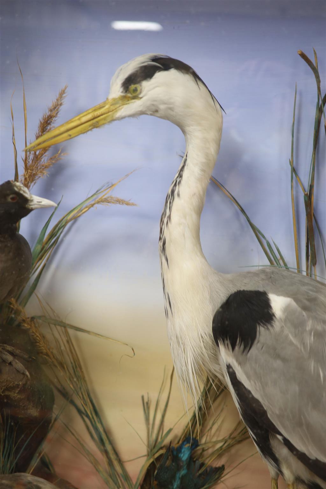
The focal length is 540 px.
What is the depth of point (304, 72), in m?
0.600
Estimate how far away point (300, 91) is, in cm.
60.0
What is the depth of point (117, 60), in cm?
61.2
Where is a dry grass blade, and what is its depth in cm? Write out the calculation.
Location: (25, 117)
Opposite edges: (17, 58), (26, 166)
Span in pixels = √((26 - 17)² + (166 - 58)²) = 108 px
Real span ≈ 12.4 cm
Distance from the camera = focal length × real span / span in pixels = 540 × 12.4 / 108 = 62.0 cm
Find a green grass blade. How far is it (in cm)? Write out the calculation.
Location: (292, 190)
Opposite edges: (295, 84), (298, 272)
Span in pixels = √((298 - 295)² + (272 - 84)²) = 188 px
Real span ≈ 20.4 cm
Distance from the camera = focal length × real span / span in pixels = 540 × 20.4 / 188 = 58.6 cm
